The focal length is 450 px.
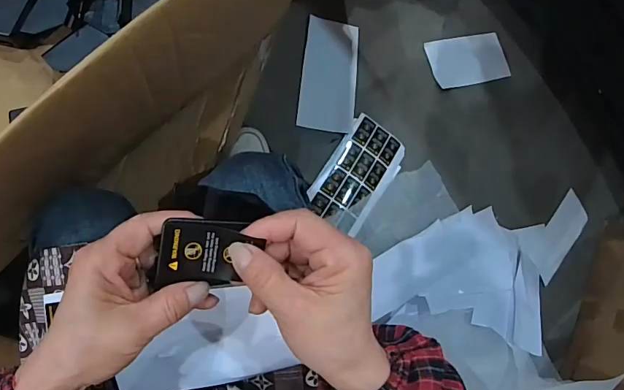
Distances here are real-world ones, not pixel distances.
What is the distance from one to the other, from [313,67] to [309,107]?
0.275ft

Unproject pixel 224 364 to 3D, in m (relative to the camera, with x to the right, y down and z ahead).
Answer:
(-0.070, 0.145, 0.360)

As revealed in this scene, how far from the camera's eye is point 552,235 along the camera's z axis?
3.253 ft

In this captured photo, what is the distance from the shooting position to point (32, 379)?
0.659 ft

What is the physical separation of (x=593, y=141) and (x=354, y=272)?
1062mm

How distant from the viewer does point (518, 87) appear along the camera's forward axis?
3.232 feet

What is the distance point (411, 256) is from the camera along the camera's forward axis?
856mm

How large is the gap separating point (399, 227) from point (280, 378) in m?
0.532

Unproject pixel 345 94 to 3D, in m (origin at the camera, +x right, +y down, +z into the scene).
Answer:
(0.069, -0.194, 0.864)

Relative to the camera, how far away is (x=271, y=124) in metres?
0.825

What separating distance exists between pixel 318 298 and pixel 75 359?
133 mm

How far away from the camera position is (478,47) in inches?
38.25

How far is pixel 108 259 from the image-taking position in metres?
0.214

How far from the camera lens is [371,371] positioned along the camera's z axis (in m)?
0.243

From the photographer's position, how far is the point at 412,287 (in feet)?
2.750

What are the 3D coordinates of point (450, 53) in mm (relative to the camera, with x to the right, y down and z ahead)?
(323, -307, 943)
